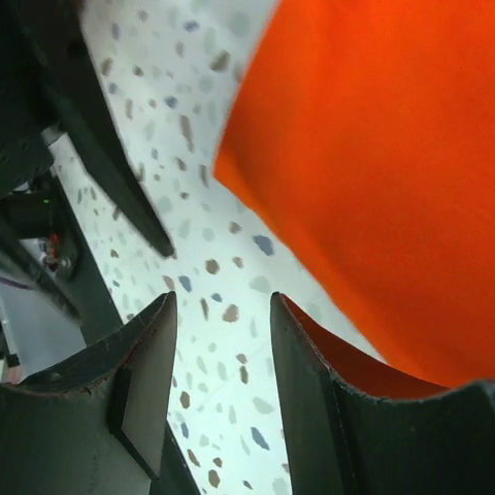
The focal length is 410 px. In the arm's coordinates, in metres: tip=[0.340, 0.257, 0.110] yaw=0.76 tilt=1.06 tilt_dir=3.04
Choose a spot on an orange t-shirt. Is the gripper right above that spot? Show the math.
Orange t-shirt: pixel (385, 143)
Where the gripper would land: (343, 274)
Offset right in the image ≈ 0.020 m
Offset up in the image ≈ 0.061 m
Image right, in the arm's axes = (cos(yaw), sin(yaw)) = (cos(0.76), sin(0.76)) = (0.725, 0.689)
Image up, in the arm's axes = (-sin(yaw), cos(yaw)) = (-0.689, 0.725)
Move = offset right × image right + offset up × image up = 0.020 × (0.725, 0.689) + 0.061 × (-0.689, 0.725) = (-0.028, 0.058) m
Target = tip + move = (0.340, 0.257) + (-0.028, 0.058) = (0.312, 0.315) m
Length of the move = √((-0.028)² + 0.058²) = 0.064 m
Lined up (within 0.02 m)? 0.064 ≥ 0.02, so no
